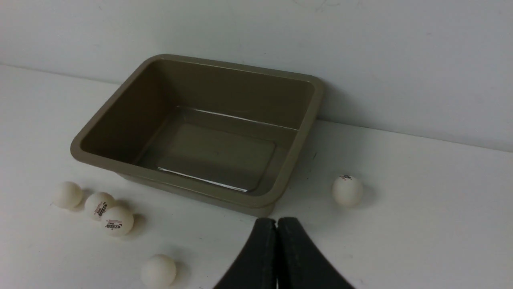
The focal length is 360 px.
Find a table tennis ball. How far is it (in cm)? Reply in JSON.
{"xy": [159, 267], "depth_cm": 42.2}
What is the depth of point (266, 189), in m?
0.51
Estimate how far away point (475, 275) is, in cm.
40.7
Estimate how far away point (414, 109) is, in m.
0.52
